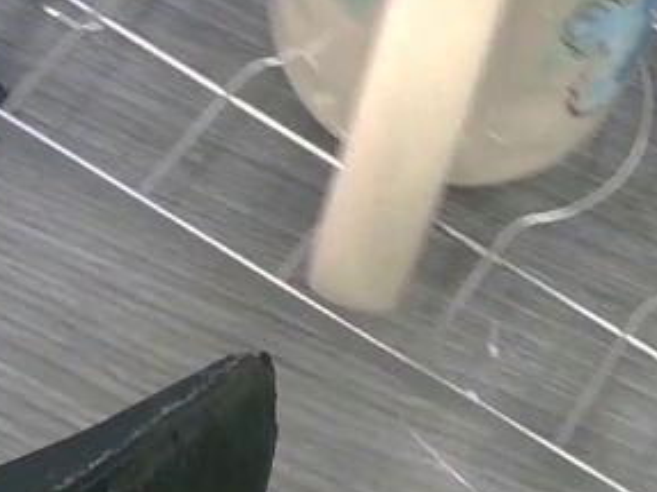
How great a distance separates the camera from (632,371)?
0.280m

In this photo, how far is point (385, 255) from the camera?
0.177 meters

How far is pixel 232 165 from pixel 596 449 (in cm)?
13.4

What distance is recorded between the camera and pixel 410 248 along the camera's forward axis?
17.6 cm

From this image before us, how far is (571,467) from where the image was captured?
274 mm

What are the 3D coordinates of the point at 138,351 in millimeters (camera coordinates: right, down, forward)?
(-49, 29, 291)

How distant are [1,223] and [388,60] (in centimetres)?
17.4

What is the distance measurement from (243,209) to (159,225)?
24mm

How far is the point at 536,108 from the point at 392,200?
0.057m

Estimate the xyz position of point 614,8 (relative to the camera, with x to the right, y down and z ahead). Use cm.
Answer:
(5.1, -4.3, 17.3)

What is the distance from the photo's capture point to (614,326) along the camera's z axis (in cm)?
28.4

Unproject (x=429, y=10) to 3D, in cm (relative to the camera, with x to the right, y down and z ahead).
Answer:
(1.6, -3.6, 15.4)

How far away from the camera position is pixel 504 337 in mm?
286

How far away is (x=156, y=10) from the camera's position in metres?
0.318

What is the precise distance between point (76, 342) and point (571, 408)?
13.8 centimetres

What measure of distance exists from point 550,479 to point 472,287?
2.37 inches

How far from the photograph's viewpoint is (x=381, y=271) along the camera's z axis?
0.180 m

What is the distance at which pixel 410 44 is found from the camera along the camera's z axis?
0.157 metres
